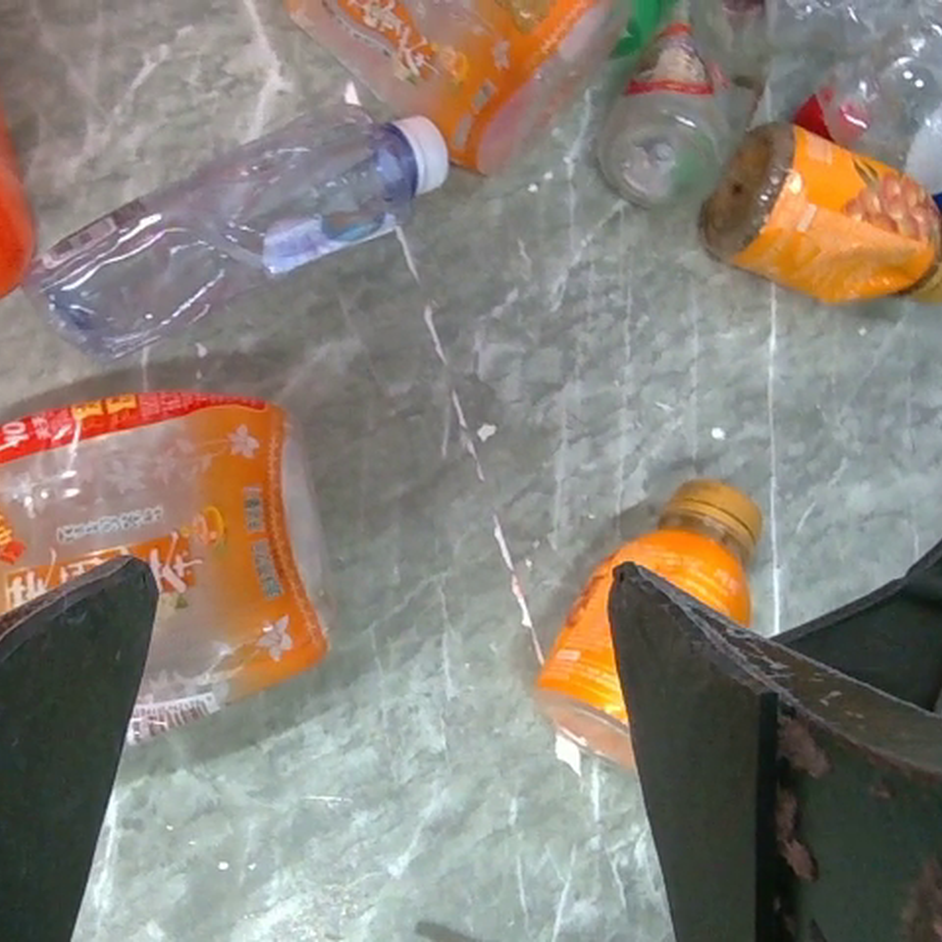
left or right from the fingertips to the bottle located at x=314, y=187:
Left.
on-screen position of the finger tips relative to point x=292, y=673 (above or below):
Above.
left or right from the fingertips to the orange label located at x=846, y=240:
Right.
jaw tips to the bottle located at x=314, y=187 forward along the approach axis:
220mm.
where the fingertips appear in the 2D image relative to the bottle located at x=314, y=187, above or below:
Below.
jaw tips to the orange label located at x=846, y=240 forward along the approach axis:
232mm.
